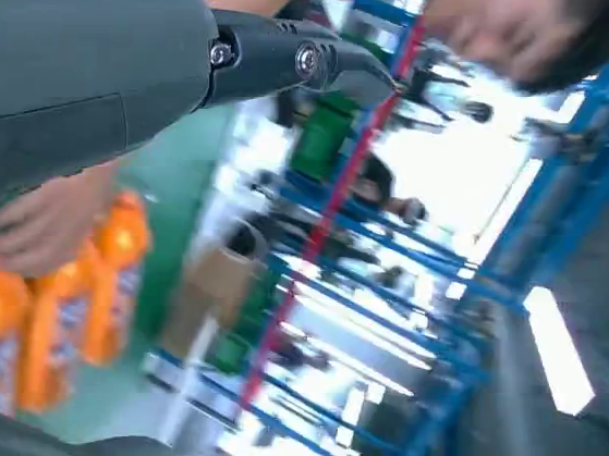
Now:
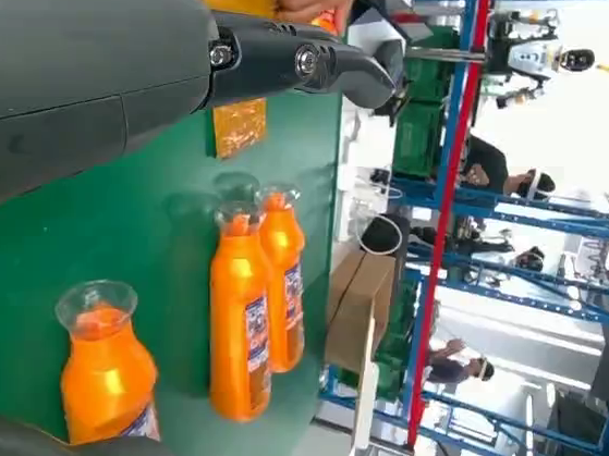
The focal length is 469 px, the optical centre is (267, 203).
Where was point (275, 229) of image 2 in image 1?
[118, 227]
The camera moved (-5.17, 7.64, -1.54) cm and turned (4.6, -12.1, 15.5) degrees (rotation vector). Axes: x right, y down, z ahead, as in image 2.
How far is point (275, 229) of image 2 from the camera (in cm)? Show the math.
Same point in image 1: (118, 227)
Lens distortion: small
Without the rotation = (118, 227) rotated by (-4.6, 12.1, -15.5) degrees = (236, 288)
Shift in y = 288 - 229 = 59 px
Pixels from centre = 288 - 203 = 85 px
Depth = (focal length * move down - pixels from centre * move ahead) / shift = (469 * 7.64 - 85 * (-1.54)) / 59 = (3583.16 - (-130.9)) / 59 = 3714.06 / 59 = 63.0 cm
